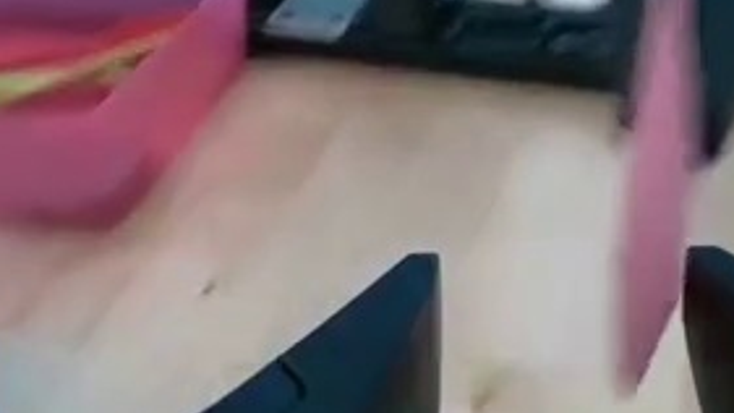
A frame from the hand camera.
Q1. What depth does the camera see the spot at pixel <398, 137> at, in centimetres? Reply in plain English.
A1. The spot at pixel <398, 137> appears at a camera distance of 45.9 cm.

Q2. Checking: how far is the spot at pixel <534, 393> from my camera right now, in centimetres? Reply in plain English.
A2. The distance between the lens and the spot at pixel <534, 393> is 32.1 cm.

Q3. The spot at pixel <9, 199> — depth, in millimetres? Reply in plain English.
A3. The range from the camera to the spot at pixel <9, 199> is 418 mm.

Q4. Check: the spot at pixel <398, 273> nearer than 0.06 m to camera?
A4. Nope.

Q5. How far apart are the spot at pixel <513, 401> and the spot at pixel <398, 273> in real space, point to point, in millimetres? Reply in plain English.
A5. The 3D distance between the spot at pixel <513, 401> and the spot at pixel <398, 273> comes to 235 mm.

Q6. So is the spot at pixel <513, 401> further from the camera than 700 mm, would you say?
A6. Nope.

